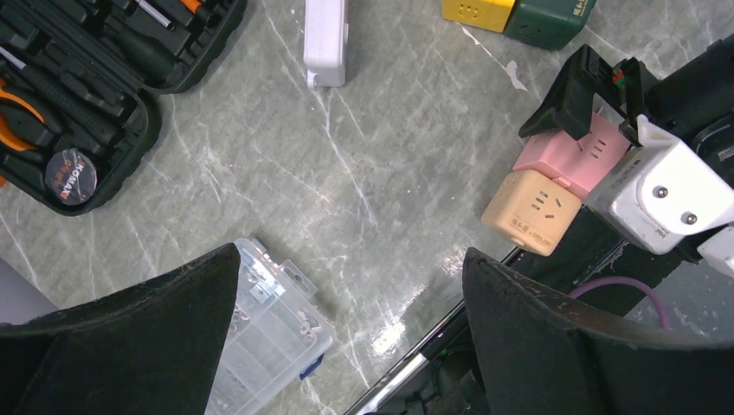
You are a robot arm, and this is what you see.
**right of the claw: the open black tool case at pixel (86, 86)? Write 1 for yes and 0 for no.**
0

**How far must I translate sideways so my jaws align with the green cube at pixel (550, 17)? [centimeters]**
Right 15.3 cm.

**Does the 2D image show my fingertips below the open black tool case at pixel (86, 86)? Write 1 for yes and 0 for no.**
1.

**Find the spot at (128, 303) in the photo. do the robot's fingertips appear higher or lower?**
Higher.

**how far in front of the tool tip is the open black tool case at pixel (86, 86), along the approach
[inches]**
9.1 in.

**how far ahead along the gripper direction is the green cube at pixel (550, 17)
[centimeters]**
23.1 cm.

